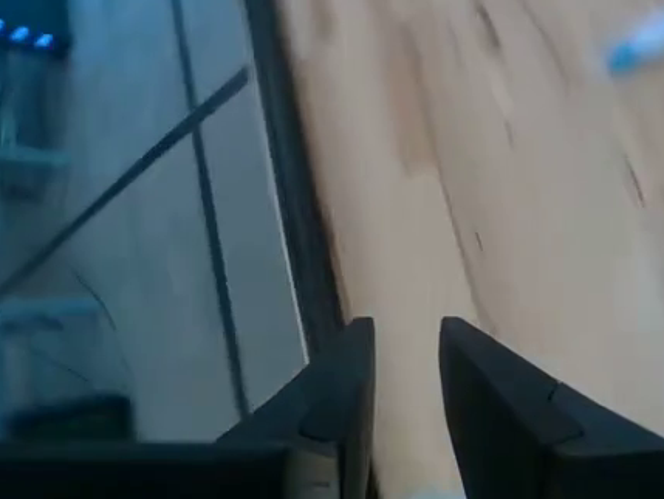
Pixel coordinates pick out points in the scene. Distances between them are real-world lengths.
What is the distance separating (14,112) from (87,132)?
0.662 meters

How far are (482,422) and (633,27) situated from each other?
21.0cm

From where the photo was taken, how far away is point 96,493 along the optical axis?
36 millimetres

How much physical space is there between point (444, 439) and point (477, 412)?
0.213m

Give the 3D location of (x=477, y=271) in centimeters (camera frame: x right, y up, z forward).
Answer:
(7.7, -1.2, 26.0)

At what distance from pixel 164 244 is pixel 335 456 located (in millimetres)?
2338

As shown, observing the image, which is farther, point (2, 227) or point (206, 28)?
point (2, 227)

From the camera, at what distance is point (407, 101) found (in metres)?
0.295

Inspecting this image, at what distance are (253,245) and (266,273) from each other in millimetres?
129

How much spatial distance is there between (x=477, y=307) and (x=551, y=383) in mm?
193

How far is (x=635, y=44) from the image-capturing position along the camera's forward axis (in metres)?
0.202

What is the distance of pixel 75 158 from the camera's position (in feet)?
10.142

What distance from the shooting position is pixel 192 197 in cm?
211.1

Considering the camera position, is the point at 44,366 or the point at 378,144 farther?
the point at 44,366

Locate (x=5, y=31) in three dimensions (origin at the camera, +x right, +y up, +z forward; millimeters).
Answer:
(-1900, 1272, 3031)

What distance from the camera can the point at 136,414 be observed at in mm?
2416

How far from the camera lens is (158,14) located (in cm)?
243.9

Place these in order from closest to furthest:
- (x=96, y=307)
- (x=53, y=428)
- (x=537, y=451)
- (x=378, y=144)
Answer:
(x=537, y=451)
(x=378, y=144)
(x=53, y=428)
(x=96, y=307)

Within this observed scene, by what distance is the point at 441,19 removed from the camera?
0.278m

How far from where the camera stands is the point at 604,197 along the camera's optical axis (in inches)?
8.46

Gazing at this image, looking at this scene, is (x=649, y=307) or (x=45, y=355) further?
(x=45, y=355)

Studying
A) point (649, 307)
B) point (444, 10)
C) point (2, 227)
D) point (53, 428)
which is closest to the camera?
point (649, 307)

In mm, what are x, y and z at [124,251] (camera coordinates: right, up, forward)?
(-1022, -11, 2563)
